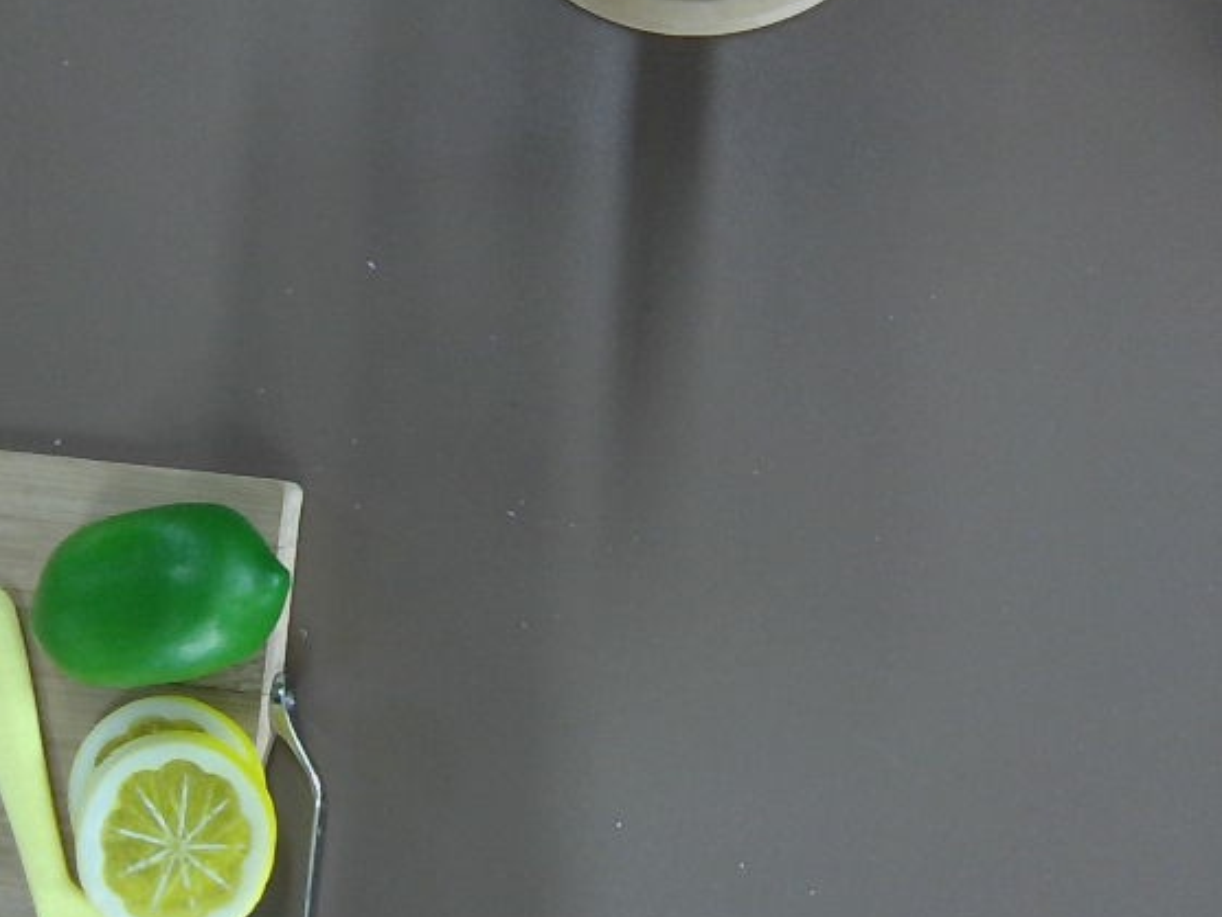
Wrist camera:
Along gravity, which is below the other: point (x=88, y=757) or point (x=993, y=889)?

point (x=993, y=889)

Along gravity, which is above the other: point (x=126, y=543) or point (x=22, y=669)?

point (x=126, y=543)

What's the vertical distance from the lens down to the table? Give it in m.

approximately 0.32m

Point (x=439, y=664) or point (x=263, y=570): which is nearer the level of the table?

point (x=439, y=664)

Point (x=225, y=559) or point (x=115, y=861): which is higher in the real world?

point (x=225, y=559)

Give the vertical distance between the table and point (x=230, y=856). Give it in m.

approximately 0.03m

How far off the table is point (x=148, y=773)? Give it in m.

approximately 0.03m

